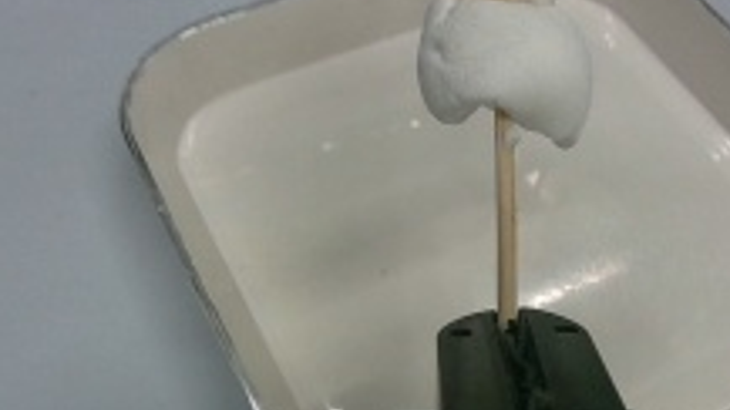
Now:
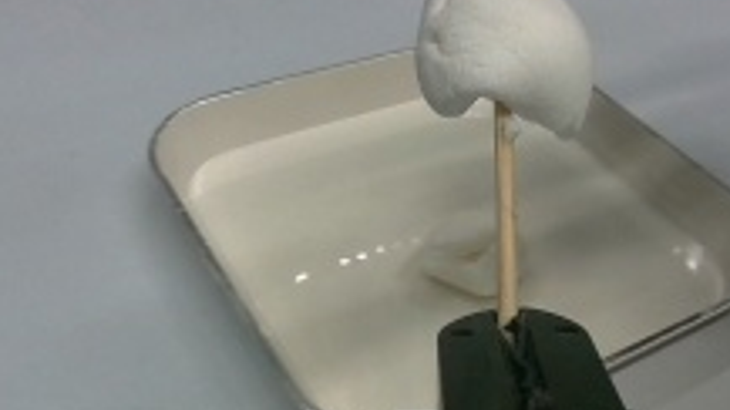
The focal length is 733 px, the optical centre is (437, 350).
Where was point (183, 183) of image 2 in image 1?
[164, 147]
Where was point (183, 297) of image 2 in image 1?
[169, 315]
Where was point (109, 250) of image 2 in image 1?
[77, 241]
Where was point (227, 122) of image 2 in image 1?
[224, 56]
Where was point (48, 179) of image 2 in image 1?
[2, 132]
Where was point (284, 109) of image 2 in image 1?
[298, 34]
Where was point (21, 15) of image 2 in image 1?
out of view
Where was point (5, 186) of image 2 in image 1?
out of view
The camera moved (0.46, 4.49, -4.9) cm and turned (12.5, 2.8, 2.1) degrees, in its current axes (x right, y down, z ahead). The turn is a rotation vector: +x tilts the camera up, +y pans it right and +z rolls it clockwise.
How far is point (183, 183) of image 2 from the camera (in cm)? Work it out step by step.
Match in image 1: (164, 147)
Lens distortion: small
Corrected for the turn = (164, 147) rotated by (-12.5, -2.8, -2.1) degrees = (128, 320)
Disparity in y = 320 − 183 = 137 px
Pixels from centre = 320 − 350 = -30 px
Depth = (focal length × move down − pixels from centre × move ahead) / disparity = (733 × 4.49 − (-30) × (-4.9)) / 137 = (3291.17 − 147) / 137 = 3144.17 / 137 = 23.0 cm
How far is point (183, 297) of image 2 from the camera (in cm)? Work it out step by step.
Match in image 1: (169, 315)
Lens distortion: small
Corrected for the turn = (169, 315) rotated by (-12.5, -2.8, -2.1) degrees = (125, 488)
Disparity in y = 488 − 297 = 191 px
Pixels from centre = 488 − 350 = 138 px
Depth = (focal length × move down − pixels from centre × move ahead) / disparity = (733 × 4.49 − 138 × (-4.9)) / 191 = (3291.17 − (-676.2)) / 191 = 3967.37 / 191 = 20.8 cm
